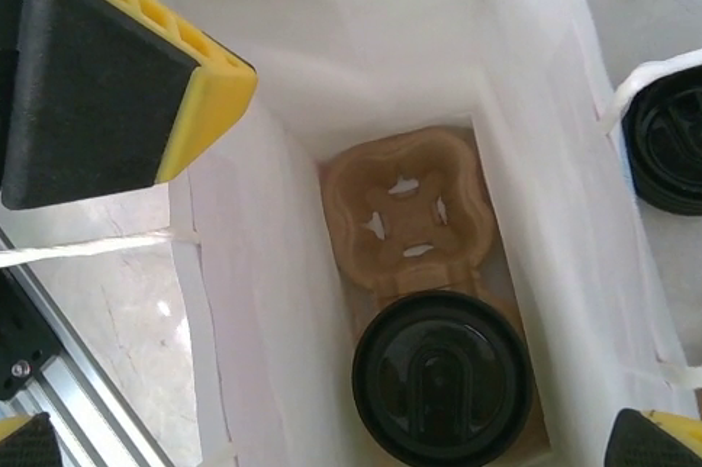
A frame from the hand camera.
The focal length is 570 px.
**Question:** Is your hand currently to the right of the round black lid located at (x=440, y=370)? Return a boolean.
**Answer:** false

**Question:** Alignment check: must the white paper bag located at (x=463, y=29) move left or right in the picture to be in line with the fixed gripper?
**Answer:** left

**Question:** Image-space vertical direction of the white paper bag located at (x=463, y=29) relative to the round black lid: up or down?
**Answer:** up

